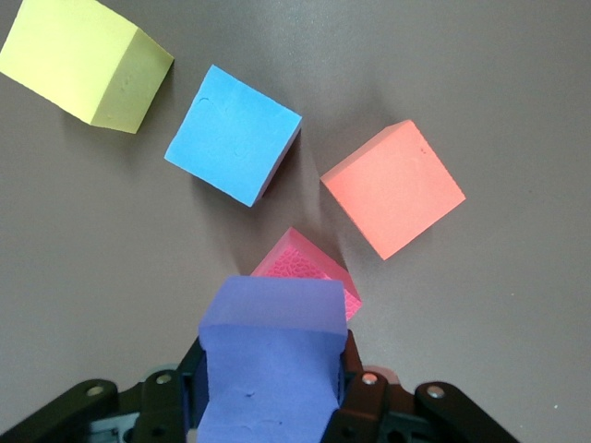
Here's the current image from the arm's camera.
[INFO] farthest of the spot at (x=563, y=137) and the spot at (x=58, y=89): The spot at (x=563, y=137).
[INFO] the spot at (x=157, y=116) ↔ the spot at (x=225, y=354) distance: 8 inches.
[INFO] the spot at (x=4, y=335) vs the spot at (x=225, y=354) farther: The spot at (x=4, y=335).
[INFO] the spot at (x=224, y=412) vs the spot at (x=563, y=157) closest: The spot at (x=224, y=412).
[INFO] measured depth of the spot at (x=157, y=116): 10 inches.
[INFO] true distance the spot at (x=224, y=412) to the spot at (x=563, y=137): 12 inches.
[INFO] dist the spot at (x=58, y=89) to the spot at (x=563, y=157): 14 inches.
